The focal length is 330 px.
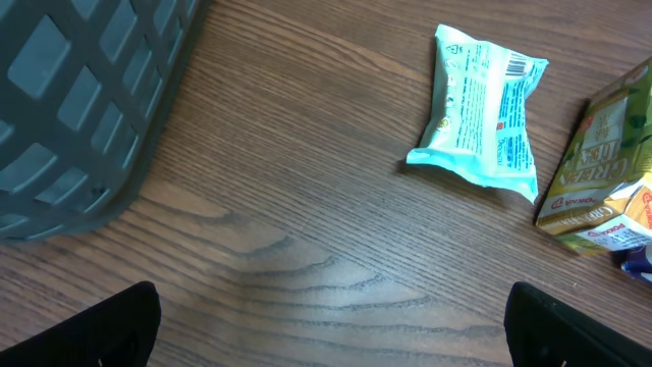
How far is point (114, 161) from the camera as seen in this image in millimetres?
156

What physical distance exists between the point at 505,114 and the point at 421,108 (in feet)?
0.190

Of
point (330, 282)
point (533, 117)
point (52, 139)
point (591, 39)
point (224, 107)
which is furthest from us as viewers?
point (591, 39)

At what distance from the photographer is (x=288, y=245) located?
207 mm

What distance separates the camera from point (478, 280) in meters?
0.211

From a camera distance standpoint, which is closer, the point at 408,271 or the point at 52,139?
the point at 52,139

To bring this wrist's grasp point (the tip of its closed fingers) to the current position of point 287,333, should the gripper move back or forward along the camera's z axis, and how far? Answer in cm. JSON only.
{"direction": "forward", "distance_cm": 9.5}

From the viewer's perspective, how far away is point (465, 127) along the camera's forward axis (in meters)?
0.215

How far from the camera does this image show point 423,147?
21.8cm

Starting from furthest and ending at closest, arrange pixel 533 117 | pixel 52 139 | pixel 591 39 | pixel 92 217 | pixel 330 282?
pixel 591 39 → pixel 533 117 → pixel 330 282 → pixel 92 217 → pixel 52 139

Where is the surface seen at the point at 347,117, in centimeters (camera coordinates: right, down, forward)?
(1.5, -4.9, 24.2)

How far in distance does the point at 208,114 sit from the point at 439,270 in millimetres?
188

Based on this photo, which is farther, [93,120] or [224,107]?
[224,107]

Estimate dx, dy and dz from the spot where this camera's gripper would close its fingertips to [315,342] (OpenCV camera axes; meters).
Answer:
(-0.006, 0.057, 0.094)

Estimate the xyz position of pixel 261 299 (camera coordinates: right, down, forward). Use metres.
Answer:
(-0.039, 0.068, 0.195)

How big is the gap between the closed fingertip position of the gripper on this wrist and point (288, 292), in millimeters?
109

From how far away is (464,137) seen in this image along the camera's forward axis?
21.2cm

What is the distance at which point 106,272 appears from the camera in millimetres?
191

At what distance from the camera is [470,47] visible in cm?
24.7

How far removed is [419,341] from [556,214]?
0.120 metres

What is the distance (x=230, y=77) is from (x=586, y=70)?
11.67 inches

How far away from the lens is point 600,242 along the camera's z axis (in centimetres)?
19.4

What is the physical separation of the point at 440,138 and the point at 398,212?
0.055 meters

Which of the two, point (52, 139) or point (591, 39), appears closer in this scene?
point (52, 139)

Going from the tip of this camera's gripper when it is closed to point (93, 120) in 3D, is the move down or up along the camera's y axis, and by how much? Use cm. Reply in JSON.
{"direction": "up", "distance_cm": 5.9}

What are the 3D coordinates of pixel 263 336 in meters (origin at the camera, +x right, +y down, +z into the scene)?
(-0.037, 0.087, 0.188)

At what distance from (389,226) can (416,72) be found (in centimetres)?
12.8
